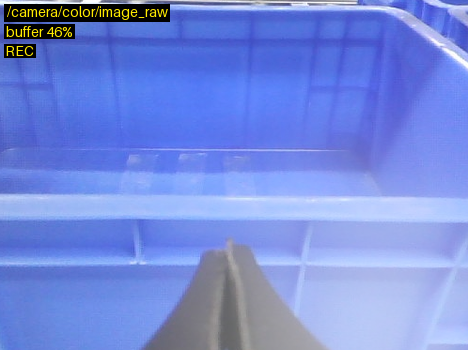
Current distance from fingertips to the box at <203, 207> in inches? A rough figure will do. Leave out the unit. 2
